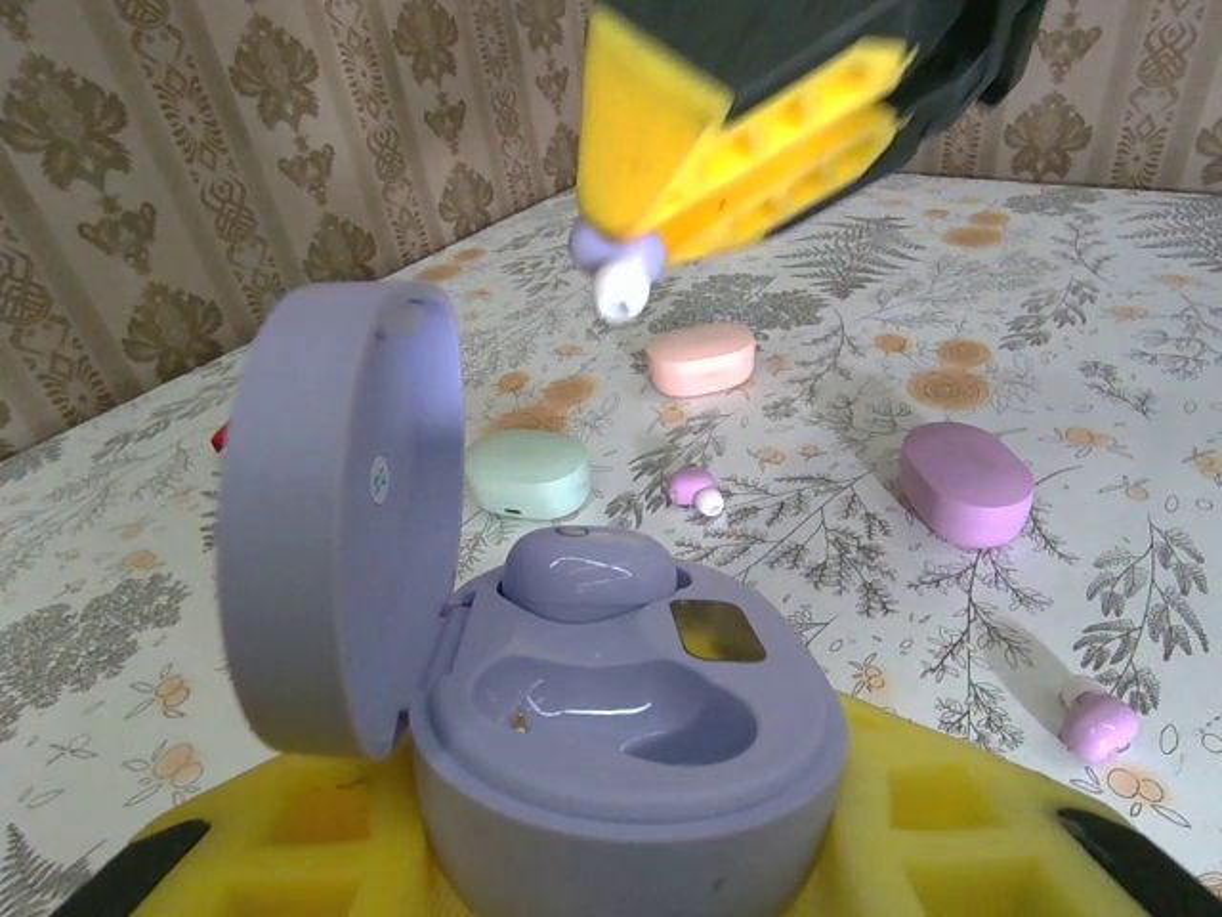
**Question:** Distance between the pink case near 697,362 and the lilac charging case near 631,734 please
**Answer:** I'd say 33.6 cm.

